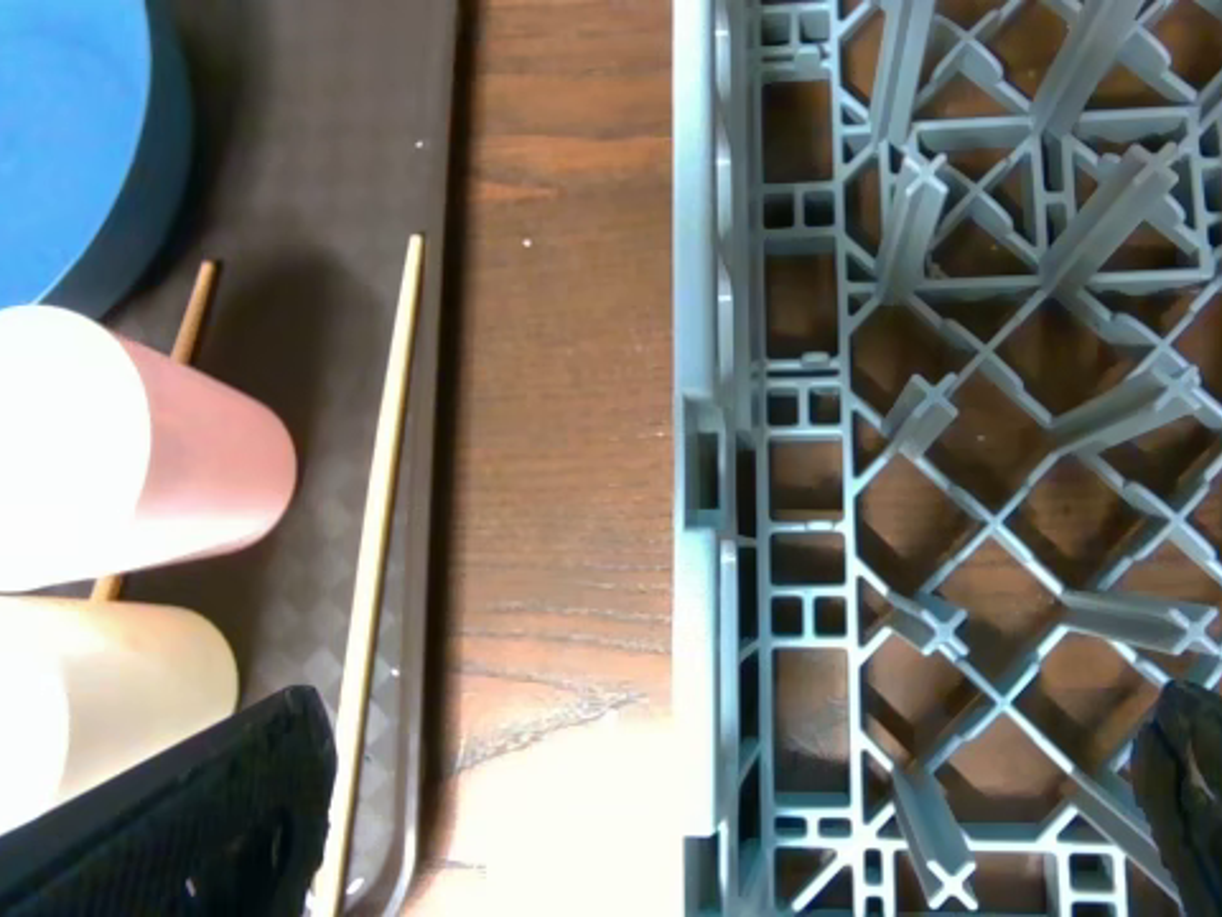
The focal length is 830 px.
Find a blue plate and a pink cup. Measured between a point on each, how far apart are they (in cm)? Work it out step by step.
Blue plate: at (54, 118), depth: about 32.7 cm
Pink cup: at (105, 467), depth: about 21.3 cm
Gap in the image plane: about 17.4 cm
Depth gap = 32.7 - 21.3 = 11.4 cm
Total distance = sqrt(gap in the image plane^2 + depth gap^2) = sqrt(17.4^2 + 11.4^2) = 20.8 cm
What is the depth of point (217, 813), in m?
0.07
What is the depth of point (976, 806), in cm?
26.0
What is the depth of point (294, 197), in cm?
31.3
